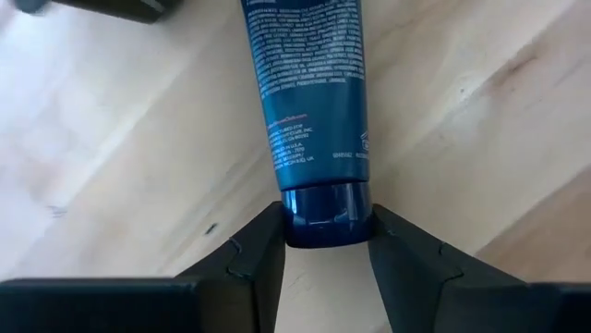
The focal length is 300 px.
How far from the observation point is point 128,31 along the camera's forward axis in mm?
139

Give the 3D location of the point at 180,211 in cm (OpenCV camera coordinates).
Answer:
(-5.4, 1.9, 13.7)

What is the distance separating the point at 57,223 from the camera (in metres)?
0.152

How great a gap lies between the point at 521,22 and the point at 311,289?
12.8 cm

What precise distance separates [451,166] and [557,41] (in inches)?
2.18

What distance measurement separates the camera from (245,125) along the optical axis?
0.129 m

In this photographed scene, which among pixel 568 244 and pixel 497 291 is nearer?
pixel 497 291

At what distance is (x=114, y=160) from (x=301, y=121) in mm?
103

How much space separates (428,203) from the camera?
115 mm

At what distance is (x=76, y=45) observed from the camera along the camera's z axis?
0.475ft

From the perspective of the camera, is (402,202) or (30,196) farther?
(30,196)

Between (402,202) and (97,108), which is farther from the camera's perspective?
(97,108)

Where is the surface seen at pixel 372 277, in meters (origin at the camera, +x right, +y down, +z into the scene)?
(0.030, 0.044, 0.120)

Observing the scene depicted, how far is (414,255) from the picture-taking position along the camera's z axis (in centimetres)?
6.8

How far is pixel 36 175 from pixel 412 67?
18.8 cm

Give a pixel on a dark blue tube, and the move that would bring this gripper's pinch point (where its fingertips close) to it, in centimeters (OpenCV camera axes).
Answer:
(309, 103), offset (-0.6, -4.0, -1.6)

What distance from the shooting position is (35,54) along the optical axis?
0.150 m

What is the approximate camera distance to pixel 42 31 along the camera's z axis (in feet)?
0.487
